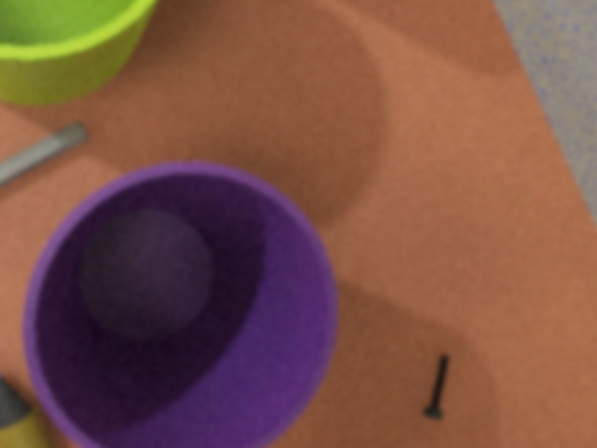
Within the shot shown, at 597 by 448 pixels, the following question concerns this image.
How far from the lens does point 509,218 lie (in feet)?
1.17

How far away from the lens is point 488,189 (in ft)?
1.16

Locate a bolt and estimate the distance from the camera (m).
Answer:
(438,389), 0.341 m

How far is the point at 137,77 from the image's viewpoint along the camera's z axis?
0.29 metres

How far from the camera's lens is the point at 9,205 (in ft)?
0.92

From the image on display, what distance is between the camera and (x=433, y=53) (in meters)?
0.34

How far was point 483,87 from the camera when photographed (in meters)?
0.35

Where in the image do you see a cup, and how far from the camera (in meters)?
[179,320], 0.301 meters

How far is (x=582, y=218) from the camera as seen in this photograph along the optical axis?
37.2cm
